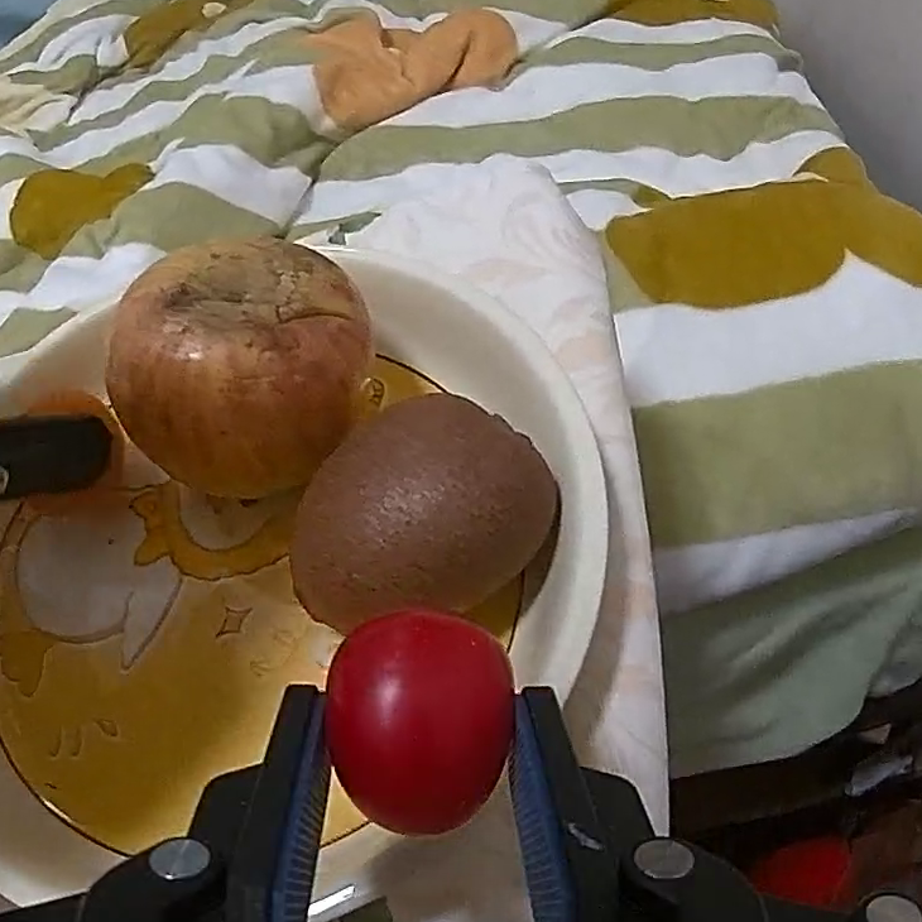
Shooting from very close at one fixed distance, which of the kiwi or the red fruit at (422, 695) would need fewer photos stitched together to cover all of it? Answer in JSON. Answer: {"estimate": "the red fruit"}
Switching sharp focus from the red fruit at (422, 695) to the kiwi, should the focus distance move farther or nearer? Answer in JSON. Answer: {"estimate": "farther"}
Taking the top-left corner as the origin, which would have the maximum y pixel coordinate, the kiwi or the red fruit at (422, 695)? Answer in JSON. Answer: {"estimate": "the red fruit"}
Suppose the robot's fingers can barely span the red fruit at (422, 695). Would they span the kiwi? Answer in JSON. Answer: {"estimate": "no"}
In a nearest-first ordering of the red fruit at (422, 695) and the kiwi by distance from the camera, would placing the kiwi second be correct or wrong? Answer in JSON. Answer: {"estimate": "correct"}
